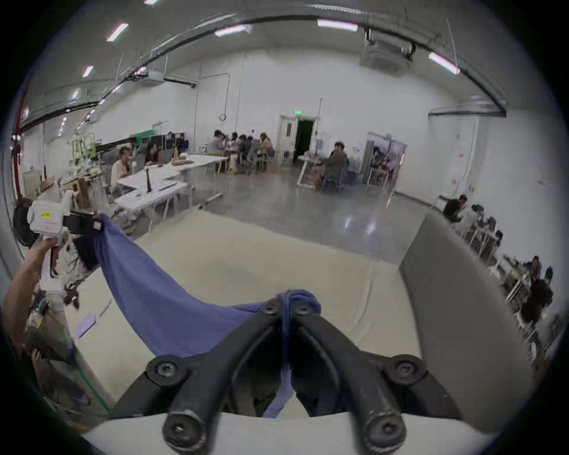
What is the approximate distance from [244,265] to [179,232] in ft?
2.056

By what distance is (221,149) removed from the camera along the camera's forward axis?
172.95 inches

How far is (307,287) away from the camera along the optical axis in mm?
926

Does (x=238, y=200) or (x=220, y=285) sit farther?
(x=238, y=200)

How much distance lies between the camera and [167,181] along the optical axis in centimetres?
143.1

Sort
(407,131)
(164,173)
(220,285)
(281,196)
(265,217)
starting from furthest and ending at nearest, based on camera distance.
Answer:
(407,131)
(281,196)
(265,217)
(164,173)
(220,285)

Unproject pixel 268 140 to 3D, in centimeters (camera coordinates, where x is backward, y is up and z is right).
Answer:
(-532.2, 300.3, -56.8)

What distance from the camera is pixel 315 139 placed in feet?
19.506

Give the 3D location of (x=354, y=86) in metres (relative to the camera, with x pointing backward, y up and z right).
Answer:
(-4.540, 5.357, 2.673)

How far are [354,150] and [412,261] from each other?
6.085 metres

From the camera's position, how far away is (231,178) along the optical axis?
14.702 feet

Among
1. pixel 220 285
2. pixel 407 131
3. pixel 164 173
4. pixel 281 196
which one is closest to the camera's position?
pixel 220 285

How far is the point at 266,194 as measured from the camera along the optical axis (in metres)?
3.773

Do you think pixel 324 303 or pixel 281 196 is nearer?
pixel 324 303

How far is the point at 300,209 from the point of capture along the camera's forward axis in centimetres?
330.1

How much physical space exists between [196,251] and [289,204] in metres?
2.609

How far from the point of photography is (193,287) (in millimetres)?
775

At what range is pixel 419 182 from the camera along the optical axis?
5406 mm

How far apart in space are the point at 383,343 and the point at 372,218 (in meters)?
3.533

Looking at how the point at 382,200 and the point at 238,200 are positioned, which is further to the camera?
the point at 382,200

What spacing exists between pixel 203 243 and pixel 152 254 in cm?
37.6

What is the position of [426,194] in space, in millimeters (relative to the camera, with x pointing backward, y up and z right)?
(-5450, 1438, 6117)

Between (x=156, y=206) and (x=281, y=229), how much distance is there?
2.294 meters
